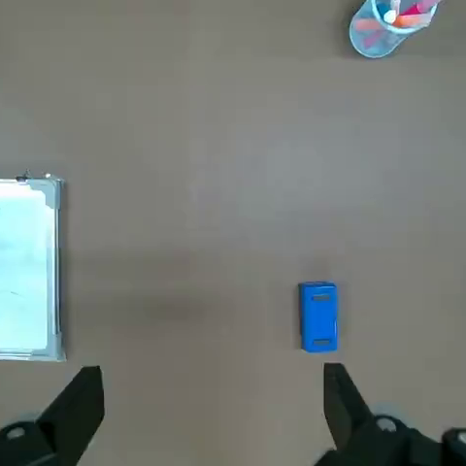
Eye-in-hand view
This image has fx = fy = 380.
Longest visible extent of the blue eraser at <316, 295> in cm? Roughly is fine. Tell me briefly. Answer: Probably 11 centimeters.
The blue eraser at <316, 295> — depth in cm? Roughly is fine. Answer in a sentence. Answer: The camera is 59 centimeters from the blue eraser at <316, 295>.
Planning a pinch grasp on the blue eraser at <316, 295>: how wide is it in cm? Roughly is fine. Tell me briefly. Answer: Close to 6 centimeters.
